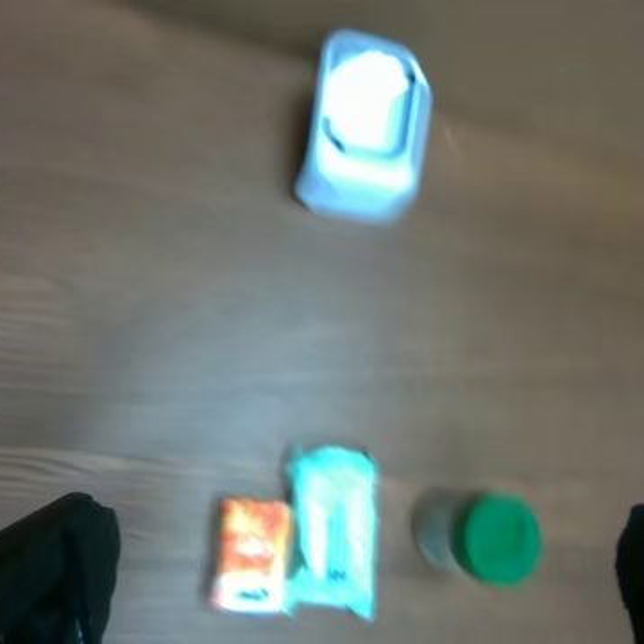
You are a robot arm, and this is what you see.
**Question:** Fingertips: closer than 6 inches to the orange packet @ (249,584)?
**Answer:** No.

